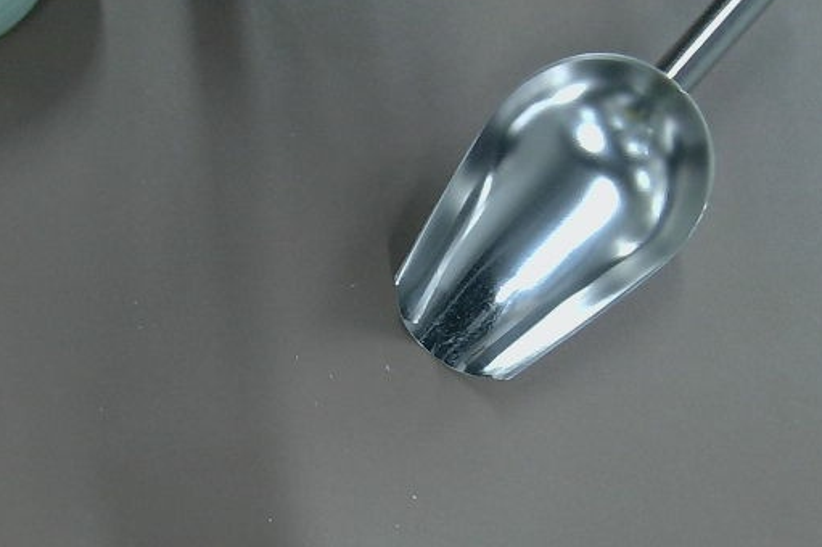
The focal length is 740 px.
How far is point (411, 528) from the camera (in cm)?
36.2
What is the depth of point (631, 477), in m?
0.357
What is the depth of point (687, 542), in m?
0.356
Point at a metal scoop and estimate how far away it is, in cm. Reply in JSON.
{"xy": [554, 221], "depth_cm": 33.2}
